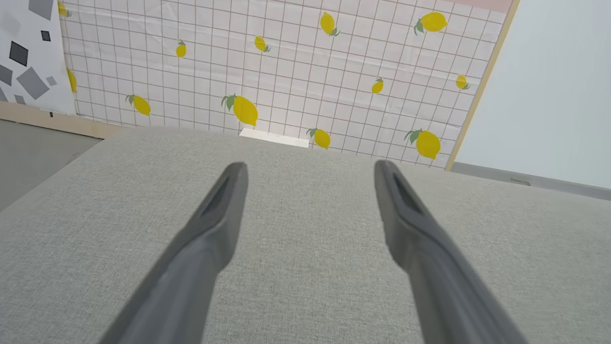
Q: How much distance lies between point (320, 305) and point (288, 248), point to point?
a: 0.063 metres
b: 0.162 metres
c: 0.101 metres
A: a
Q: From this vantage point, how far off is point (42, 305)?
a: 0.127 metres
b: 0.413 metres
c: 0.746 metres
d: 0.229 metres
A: d
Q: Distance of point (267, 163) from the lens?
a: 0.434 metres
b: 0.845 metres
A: a
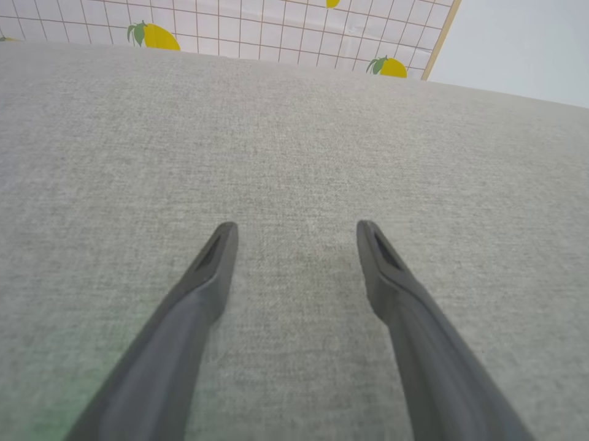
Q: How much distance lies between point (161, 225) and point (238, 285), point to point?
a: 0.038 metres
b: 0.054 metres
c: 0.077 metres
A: a
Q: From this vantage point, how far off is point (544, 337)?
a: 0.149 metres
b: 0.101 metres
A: b
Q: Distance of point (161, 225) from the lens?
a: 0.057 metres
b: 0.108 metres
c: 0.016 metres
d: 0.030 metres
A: b
